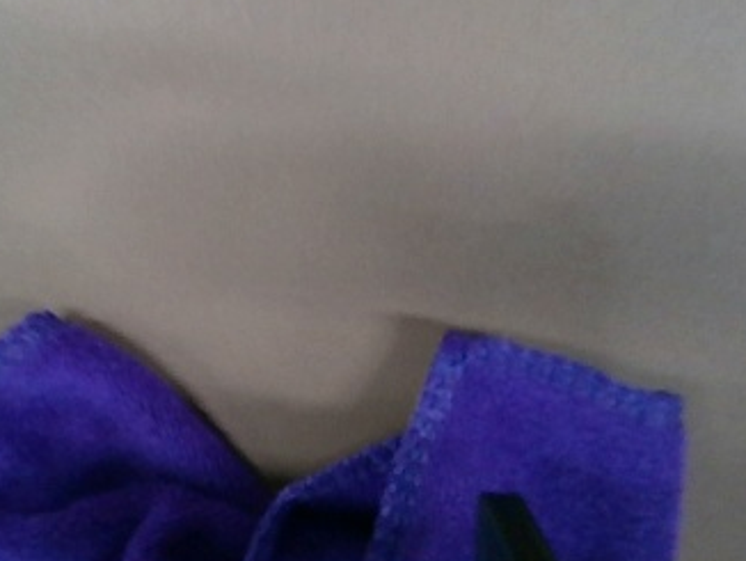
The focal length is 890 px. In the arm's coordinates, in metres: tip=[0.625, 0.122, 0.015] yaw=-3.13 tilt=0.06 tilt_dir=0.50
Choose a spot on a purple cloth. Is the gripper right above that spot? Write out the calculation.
Purple cloth: pixel (232, 516)
Spot straight below the gripper: (228, 488)
Offset right in the image ≈ 0.001 m
Offset up in the image ≈ -0.004 m
Image right, in the arm's axes = (cos(yaw), sin(yaw)) = (cos(-3.13), sin(-3.13)) = (-1.000, -0.012)
Image up, in the arm's axes = (-sin(yaw), cos(yaw)) = (0.012, -1.000)
Move = offset right × image right + offset up × image up = 0.001 × (-1.000, -0.012) + (-0.004) × (0.012, -1.000) = (-0.001, 0.004) m
Target = tip + move = (0.625, 0.122) + (-0.001, 0.004) = (0.624, 0.126) m
Distance to move = √((-0.001)² + 0.004²) = 0.004 m
Lined up (within 0.02 m)? 0.004 < 0.02, so yes
